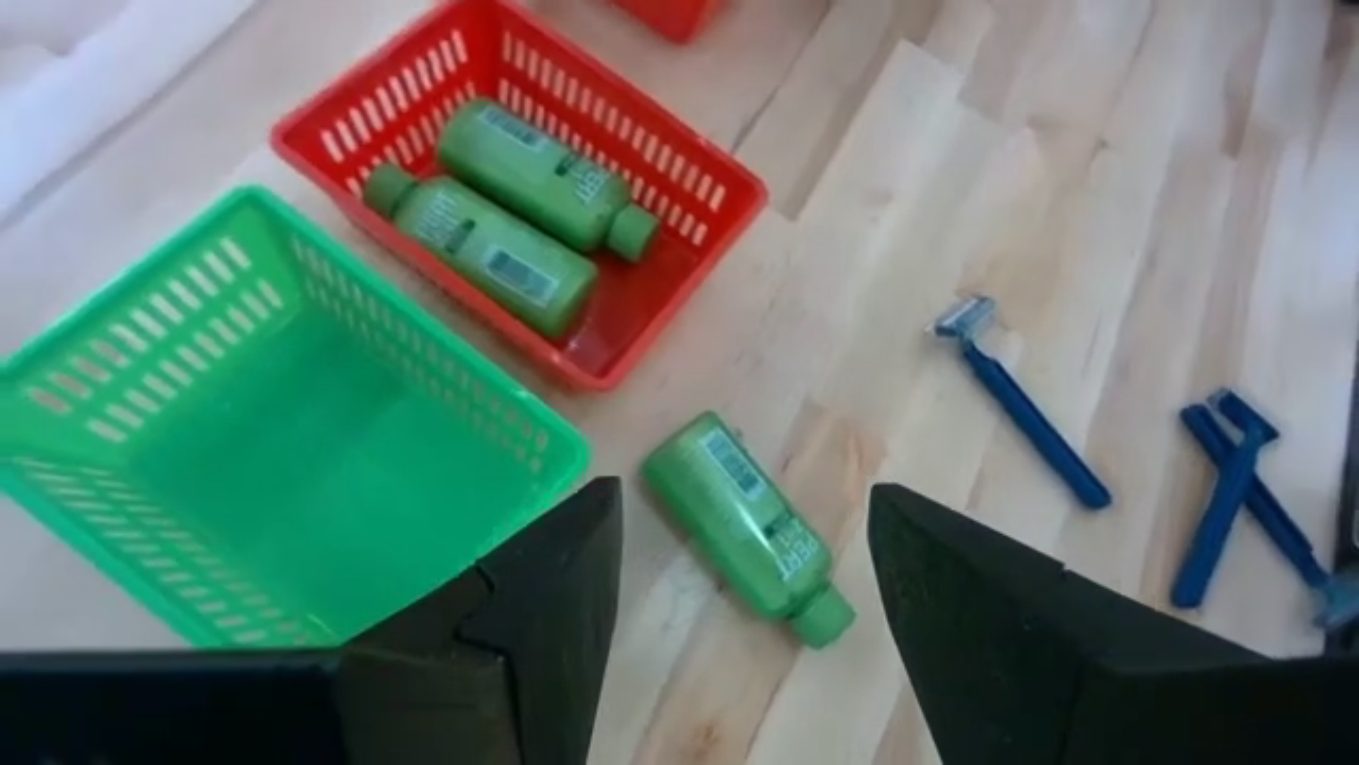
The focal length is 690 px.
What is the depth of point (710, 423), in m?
0.271
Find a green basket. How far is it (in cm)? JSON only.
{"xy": [128, 383], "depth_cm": 23.4}
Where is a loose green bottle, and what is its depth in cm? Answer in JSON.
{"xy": [748, 528], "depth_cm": 25.5}
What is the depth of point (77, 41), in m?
0.274
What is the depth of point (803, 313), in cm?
31.8
